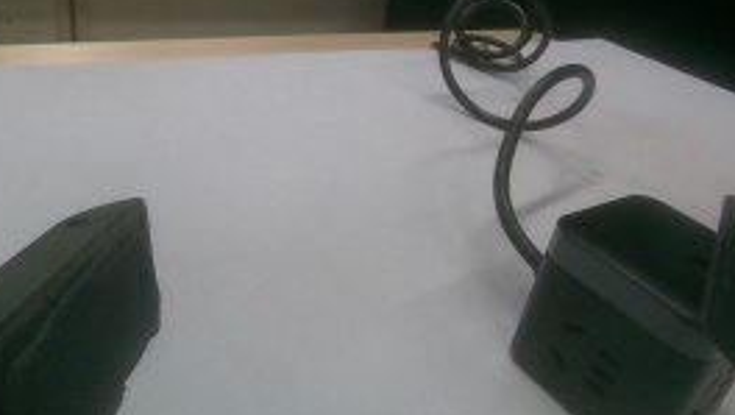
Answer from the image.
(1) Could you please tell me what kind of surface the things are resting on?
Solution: A white tabletop
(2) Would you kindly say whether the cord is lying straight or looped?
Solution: Looped in loose coils
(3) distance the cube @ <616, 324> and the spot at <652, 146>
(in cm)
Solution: approx. 29.3cm
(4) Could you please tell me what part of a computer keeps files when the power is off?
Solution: The storage drive
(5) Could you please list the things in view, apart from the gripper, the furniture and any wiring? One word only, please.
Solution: Socket
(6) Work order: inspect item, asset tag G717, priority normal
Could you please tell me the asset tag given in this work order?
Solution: The asset tag is G717.
